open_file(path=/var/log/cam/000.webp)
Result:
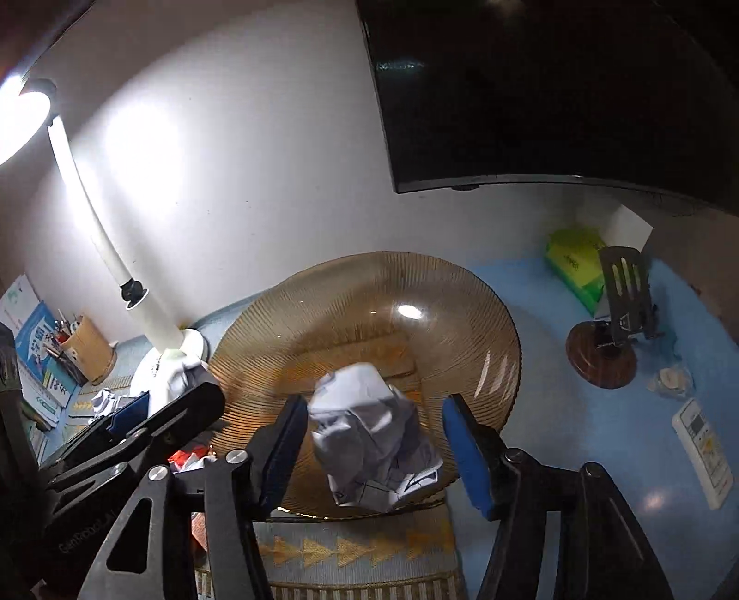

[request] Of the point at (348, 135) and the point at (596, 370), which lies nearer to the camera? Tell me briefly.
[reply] Should be the point at (596, 370).
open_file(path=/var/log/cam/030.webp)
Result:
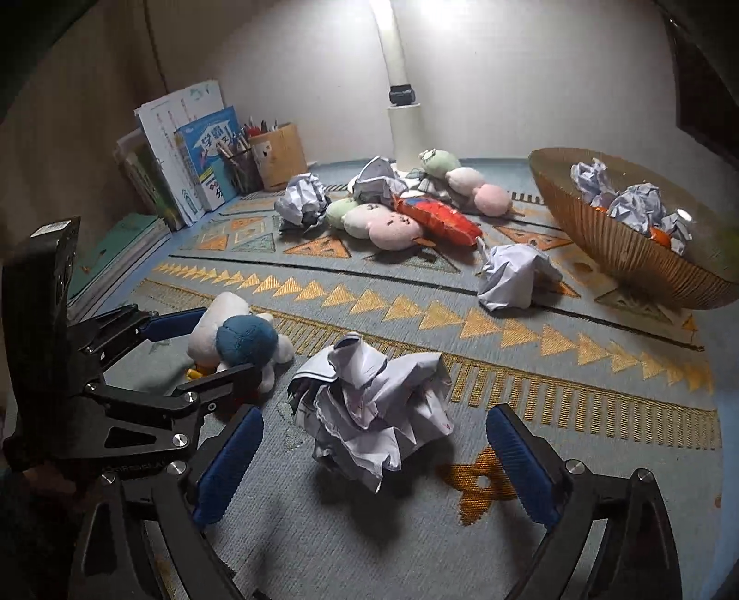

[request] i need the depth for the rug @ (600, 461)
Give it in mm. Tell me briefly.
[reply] It's roughly 99 mm from the lens.
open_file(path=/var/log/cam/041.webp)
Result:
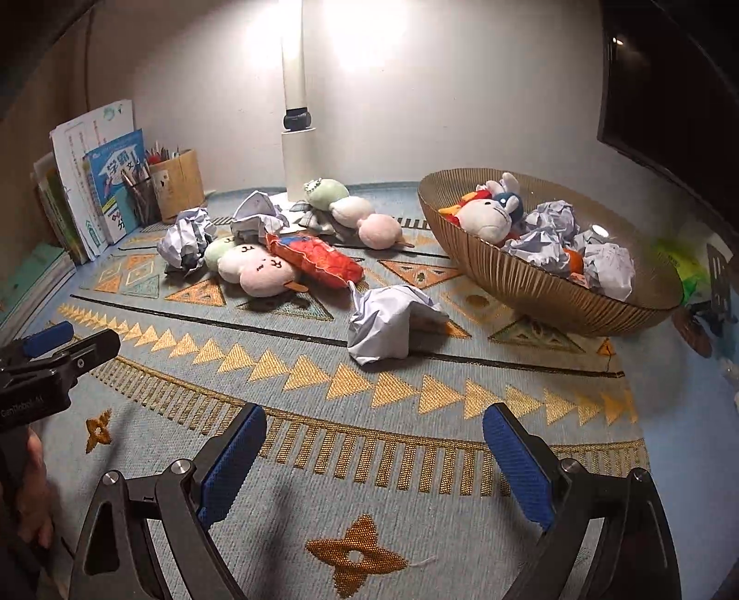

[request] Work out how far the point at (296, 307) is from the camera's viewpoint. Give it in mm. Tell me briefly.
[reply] It's roughly 217 mm from the lens.
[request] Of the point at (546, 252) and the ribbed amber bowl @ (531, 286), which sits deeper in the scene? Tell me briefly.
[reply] My answer is the point at (546, 252).
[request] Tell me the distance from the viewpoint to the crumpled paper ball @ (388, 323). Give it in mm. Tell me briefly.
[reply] It's 162 mm away.
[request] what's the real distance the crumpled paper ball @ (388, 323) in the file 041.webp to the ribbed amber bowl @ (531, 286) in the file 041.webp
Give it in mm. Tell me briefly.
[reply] The distance is about 85 mm.
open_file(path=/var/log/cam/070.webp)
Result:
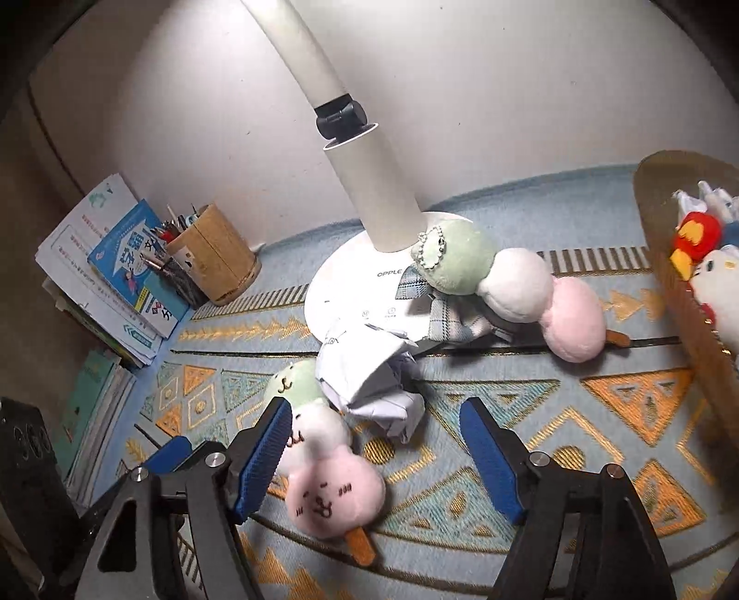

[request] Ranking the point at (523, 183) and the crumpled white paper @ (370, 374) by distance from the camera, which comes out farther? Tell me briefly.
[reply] That's the point at (523, 183).
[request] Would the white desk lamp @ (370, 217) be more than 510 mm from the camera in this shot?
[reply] no
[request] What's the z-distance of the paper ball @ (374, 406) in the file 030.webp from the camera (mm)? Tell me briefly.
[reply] The paper ball @ (374, 406) in the file 030.webp sits about 96 mm away.
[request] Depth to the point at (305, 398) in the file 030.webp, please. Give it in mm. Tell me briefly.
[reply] 104 mm.
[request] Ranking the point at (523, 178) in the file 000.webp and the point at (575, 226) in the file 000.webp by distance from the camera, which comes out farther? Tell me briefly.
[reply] It's the point at (575, 226) in the file 000.webp.
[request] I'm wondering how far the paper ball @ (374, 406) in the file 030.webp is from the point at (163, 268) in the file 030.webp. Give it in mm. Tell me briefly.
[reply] 445 mm
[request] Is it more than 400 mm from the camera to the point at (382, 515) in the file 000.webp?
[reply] no
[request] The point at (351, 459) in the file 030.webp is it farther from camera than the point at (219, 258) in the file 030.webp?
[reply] no
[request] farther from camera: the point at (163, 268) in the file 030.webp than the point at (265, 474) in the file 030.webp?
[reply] yes
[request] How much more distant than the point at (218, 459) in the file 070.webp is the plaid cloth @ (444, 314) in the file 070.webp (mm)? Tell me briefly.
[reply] Roughly 72 mm farther from the camera.
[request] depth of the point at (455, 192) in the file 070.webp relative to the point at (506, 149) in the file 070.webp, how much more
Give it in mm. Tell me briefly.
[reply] Close to 52 mm.
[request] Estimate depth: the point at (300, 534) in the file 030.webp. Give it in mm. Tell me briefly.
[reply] Roughly 108 mm from the viewpoint.
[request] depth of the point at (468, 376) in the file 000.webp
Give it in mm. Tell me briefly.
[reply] I'd say 225 mm.
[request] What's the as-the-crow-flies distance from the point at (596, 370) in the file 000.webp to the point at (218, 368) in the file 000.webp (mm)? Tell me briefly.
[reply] approx 377 mm
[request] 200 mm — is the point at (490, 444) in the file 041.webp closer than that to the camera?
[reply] yes
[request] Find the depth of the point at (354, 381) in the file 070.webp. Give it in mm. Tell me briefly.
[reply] Depth: 116 mm.
